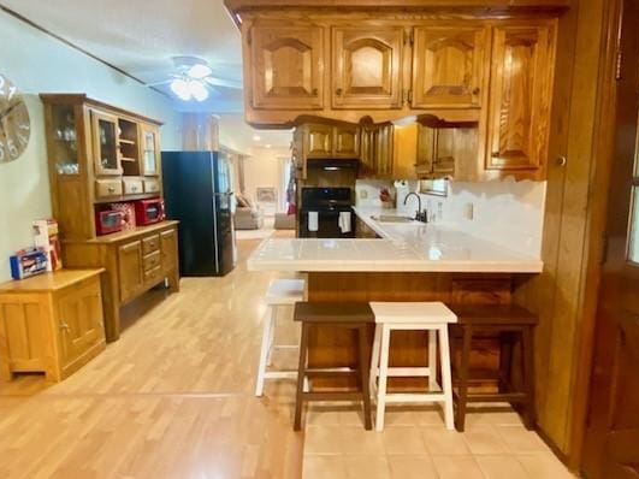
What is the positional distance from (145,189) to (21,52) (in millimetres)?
1669

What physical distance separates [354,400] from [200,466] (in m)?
0.82

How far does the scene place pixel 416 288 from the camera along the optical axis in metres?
2.39

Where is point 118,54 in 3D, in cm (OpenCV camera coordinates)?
(-197, -182, 415)

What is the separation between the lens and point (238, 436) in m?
2.18

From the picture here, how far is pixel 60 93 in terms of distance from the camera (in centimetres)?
351

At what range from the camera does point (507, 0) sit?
6.27ft

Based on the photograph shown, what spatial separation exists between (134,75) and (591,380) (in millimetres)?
5289

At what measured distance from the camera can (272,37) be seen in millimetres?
2020

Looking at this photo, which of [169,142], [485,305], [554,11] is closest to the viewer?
[554,11]

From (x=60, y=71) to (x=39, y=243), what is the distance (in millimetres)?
1574

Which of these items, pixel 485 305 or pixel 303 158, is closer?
pixel 485 305

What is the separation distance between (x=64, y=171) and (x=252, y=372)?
231 cm

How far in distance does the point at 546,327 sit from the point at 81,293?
10.2 ft

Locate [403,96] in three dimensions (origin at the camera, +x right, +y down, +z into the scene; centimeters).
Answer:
(43, -72, 205)

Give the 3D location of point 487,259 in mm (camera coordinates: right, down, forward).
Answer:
(869, 102, 2081)

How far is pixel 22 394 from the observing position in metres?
2.68

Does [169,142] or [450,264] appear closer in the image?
[450,264]

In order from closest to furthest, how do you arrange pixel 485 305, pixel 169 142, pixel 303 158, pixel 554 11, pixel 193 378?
pixel 554 11, pixel 485 305, pixel 193 378, pixel 303 158, pixel 169 142

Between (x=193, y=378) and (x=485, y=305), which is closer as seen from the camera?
(x=485, y=305)

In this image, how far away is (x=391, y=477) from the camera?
6.00 ft

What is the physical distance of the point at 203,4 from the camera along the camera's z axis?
9.71 ft

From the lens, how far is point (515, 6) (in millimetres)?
1916
